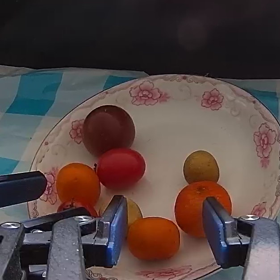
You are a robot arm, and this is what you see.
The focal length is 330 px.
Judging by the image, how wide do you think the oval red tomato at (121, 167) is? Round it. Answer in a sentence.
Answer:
The real width of the oval red tomato at (121, 167) is roughly 3 centimetres.
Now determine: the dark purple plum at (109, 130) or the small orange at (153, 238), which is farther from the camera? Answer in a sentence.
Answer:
Measured from the camera, the farther of the dark purple plum at (109, 130) and the small orange at (153, 238) is the dark purple plum.
